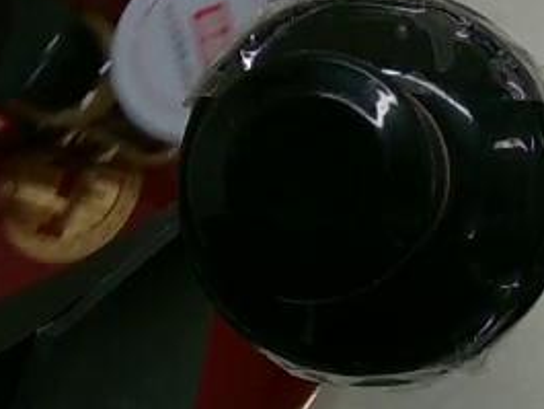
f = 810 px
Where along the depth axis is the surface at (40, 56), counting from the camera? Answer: 26.3 centimeters
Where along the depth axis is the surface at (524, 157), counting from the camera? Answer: 10.5 centimeters
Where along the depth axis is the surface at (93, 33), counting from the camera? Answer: 27.6 centimeters
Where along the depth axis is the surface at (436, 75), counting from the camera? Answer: 10.4 centimeters
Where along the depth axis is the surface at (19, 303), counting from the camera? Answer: 10.3 centimeters
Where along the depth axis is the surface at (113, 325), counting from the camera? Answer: 10.3 centimeters
